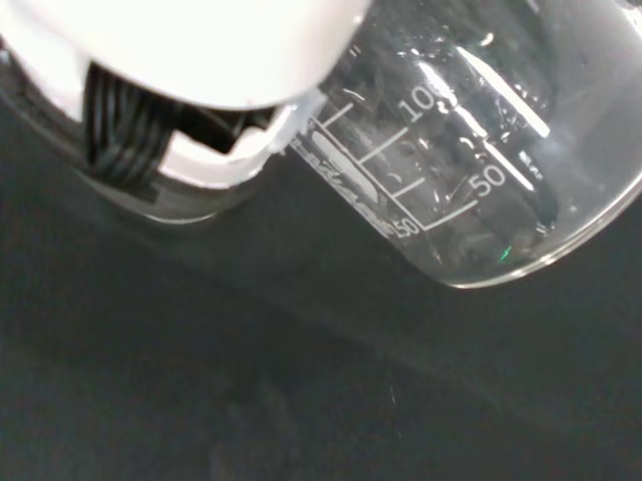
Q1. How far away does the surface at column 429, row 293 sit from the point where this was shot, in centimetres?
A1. 31.6

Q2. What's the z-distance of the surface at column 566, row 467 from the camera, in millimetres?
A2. 308

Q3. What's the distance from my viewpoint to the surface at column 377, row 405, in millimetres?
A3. 293

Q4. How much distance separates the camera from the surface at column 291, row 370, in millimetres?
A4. 288

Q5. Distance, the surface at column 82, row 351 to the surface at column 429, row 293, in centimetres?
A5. 16.7

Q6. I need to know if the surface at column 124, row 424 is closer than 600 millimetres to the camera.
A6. yes

